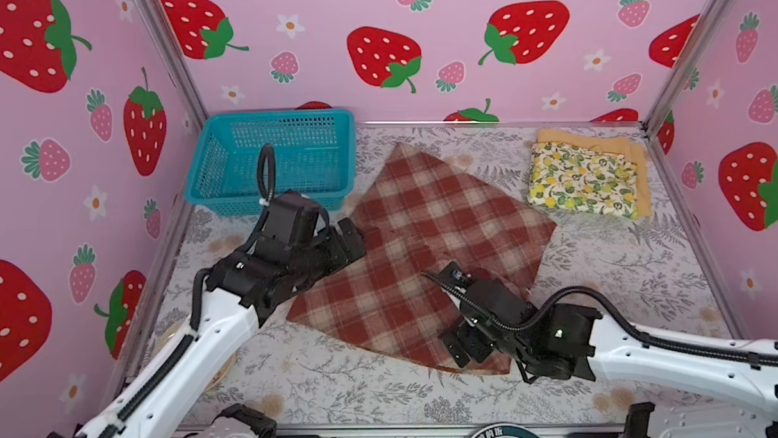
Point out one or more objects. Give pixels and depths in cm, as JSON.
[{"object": "yellow skirt", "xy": [620, 146], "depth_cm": 118.2}, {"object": "lemon print skirt", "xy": [597, 183], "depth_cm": 107.9}]
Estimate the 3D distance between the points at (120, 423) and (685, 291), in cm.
98.1
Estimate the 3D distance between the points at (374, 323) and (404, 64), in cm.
60.7
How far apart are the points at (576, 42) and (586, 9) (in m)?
0.078
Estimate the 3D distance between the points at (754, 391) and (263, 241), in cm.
54.8
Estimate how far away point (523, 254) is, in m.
0.968
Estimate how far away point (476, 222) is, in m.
1.039
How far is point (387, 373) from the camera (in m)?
0.845
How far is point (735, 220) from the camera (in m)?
0.956
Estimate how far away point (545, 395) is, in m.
0.820
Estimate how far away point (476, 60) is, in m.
1.134
